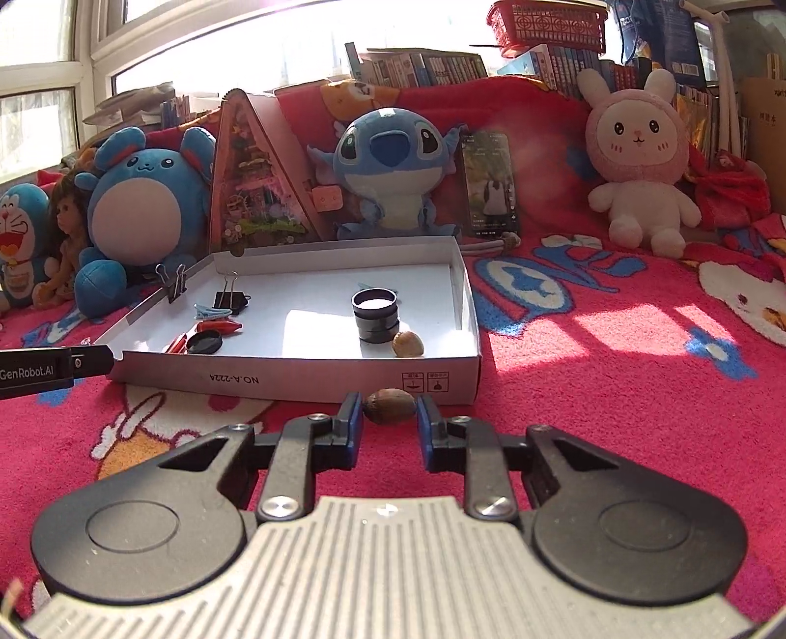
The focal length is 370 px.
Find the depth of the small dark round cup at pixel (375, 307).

26.8 cm

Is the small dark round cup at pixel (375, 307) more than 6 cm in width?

no

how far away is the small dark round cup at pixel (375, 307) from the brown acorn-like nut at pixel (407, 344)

4.0 cm

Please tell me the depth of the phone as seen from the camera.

48.4 cm

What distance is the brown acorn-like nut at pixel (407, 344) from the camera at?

24.8 cm

